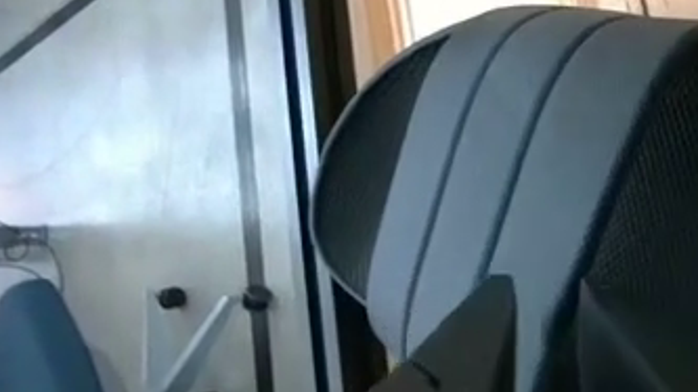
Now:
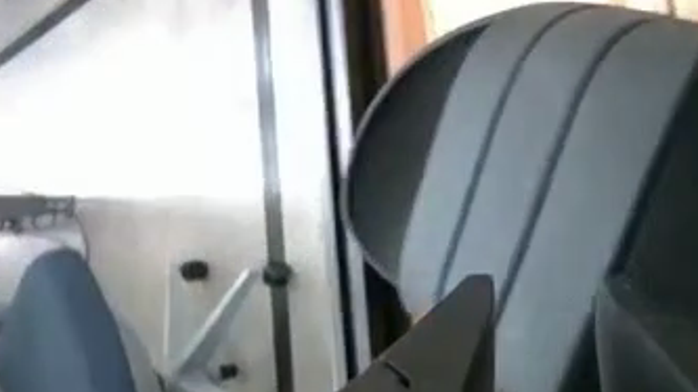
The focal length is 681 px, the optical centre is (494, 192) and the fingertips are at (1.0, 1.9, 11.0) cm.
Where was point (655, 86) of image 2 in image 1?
[621, 86]
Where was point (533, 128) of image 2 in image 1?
[497, 136]
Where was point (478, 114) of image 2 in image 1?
[443, 124]
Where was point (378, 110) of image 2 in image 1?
[344, 126]
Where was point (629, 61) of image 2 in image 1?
[595, 61]
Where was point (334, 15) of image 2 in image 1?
[298, 32]
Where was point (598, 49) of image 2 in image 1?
[563, 51]
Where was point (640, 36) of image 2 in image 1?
[605, 35]
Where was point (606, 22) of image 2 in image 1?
[571, 23]
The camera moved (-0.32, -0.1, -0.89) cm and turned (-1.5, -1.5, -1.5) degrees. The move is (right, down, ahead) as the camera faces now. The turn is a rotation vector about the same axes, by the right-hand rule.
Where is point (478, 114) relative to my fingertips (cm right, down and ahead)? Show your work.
Same point in image 1: (443, 124)
Lens distortion: small
Without the rotation = (443, 124) rotated by (1.5, 1.5, 1.5) degrees = (463, 105)
Shift in x = 463 - 478 = -15 px
Pixels from centre = 463 - 494 = -31 px
Depth = (focal length * move right - pixels from centre * move ahead) / shift = (681 * (-0.32) - (-31) * (-0.89)) / (-15) = (-217.92 - 27.59) / (-15) = -245.51 / (-15) = 16.4 cm
Right of the camera = (x - centre x) * depth / focal length = (478 - 494) * 16.4 / 681 = -0.4 cm
Down from the camera = (y - centre y) * depth / focal length = (114 - 192) * 16.4 / 681 = -1.9 cm
Offset = (right, down, depth) - fingertips = (-0.4, -1.9, 16.4) - (1.0, 1.9, 11.0) = (-1.4, -3.8, 5.4) cm
If I closed now, would that point be between the fingertips? no
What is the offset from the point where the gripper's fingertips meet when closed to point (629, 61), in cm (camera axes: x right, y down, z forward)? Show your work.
Same point in image 1: (595, 61)
Lens distortion: small
Without the rotation = (595, 61) rotated by (1.5, 1.5, 1.5) degrees = (618, 45)
Shift in y = 45 - 61 = -16 px
Pixels from centre = 45 - 192 = -147 px
Depth = (focal length * move down - pixels from centre * move ahead) / shift = (681 * (-0.1) - (-147) * (-0.89)) / (-16) = (-68.1 - 130.83) / (-16) = -198.93 / (-16) = 12.4 cm
Right of the camera = (x - centre x) * depth / focal length = (629 - 494) * 12.4 / 681 = 2.5 cm
Down from the camera = (y - centre y) * depth / focal length = (61 - 192) * 12.4 / 681 = -2.4 cm
Offset = (right, down, depth) - fingertips = (2.5, -2.4, 12.4) - (1.0, 1.9, 11.0) = (1.5, -4.3, 1.4) cm
If I closed now, would that point be between the fingertips? no
